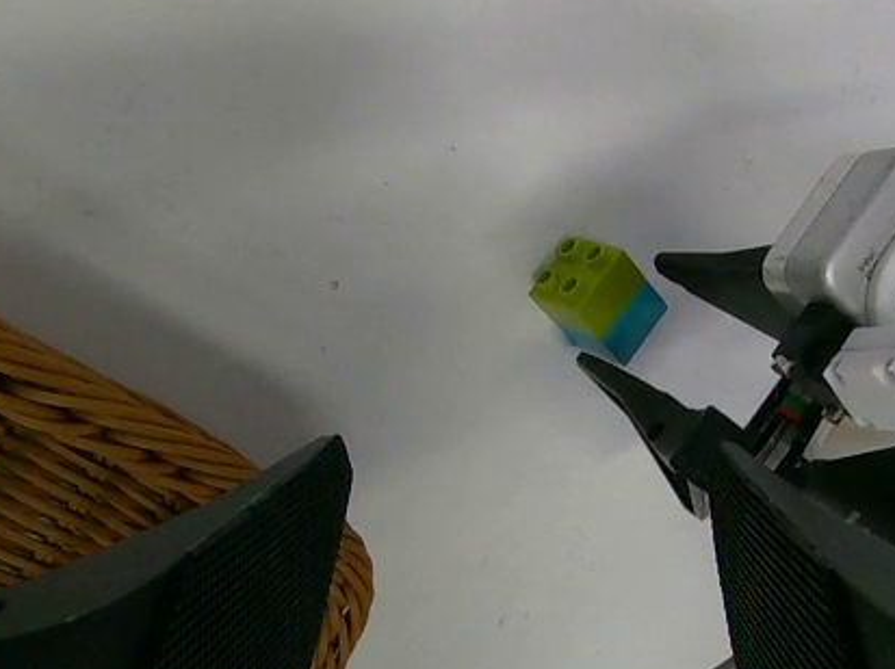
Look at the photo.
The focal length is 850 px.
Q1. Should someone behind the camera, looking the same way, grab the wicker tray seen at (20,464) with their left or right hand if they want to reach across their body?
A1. Right

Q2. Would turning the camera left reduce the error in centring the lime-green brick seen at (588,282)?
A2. No

